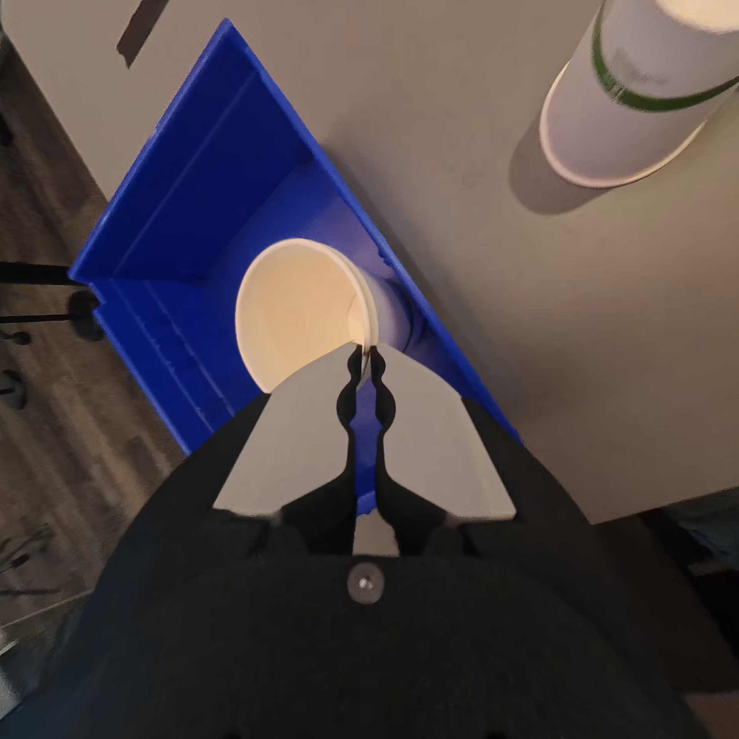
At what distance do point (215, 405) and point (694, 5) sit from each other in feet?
1.107

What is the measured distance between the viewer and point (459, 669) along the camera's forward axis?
0.041 metres

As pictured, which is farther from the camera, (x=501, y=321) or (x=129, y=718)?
(x=501, y=321)

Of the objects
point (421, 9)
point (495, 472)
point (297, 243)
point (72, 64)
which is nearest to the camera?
point (495, 472)

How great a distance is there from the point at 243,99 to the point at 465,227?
0.563 ft

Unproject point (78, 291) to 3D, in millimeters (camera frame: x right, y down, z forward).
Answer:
(-1405, -378, 1497)

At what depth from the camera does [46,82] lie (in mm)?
341

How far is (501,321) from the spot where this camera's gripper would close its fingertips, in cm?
14.8

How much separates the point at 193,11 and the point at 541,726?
46.1cm

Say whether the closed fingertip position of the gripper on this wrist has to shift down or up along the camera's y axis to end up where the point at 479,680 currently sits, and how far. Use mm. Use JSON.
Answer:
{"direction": "down", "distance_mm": 50}

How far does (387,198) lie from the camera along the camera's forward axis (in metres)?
0.252

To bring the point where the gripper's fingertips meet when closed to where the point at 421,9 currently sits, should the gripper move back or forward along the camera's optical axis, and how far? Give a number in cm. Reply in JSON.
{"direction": "forward", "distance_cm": 7.5}

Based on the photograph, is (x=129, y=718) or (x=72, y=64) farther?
(x=72, y=64)

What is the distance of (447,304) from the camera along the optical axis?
0.836 ft

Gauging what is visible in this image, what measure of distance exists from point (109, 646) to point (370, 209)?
27.8cm

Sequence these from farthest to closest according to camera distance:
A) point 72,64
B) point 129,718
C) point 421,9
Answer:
point 72,64 > point 421,9 > point 129,718

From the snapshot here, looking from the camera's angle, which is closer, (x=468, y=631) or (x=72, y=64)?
(x=468, y=631)

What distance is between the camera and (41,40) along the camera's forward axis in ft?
1.087

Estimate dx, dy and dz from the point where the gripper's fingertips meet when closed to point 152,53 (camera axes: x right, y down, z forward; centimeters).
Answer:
(-20.4, -28.8, 14.9)

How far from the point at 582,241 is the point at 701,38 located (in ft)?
0.386

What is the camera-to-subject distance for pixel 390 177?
248 mm

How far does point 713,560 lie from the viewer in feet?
1.608

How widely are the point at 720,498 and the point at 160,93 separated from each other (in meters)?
0.720

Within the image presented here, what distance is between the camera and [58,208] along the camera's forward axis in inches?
56.24

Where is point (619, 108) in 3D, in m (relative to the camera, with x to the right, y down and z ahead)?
(0.119, -0.123, 0.147)

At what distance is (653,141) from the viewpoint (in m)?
0.162

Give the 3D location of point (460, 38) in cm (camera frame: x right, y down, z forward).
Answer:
(6.3, -22.9, 21.5)
